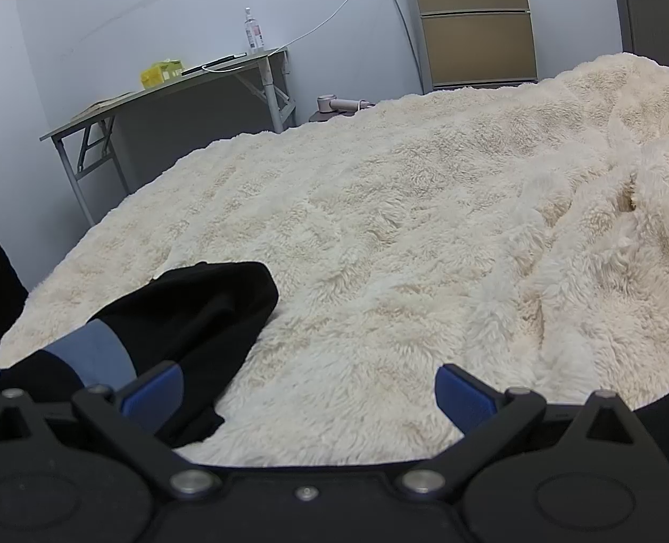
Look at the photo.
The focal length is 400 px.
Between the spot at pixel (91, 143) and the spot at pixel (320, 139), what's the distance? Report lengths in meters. 1.330 meters
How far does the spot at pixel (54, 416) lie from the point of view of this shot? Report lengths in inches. 2.7 inches
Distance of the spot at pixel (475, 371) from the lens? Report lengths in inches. 8.6 inches
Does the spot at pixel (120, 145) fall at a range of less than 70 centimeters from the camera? No
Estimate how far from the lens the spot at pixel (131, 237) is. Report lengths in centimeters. 53.0 centimeters
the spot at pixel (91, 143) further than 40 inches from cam Yes
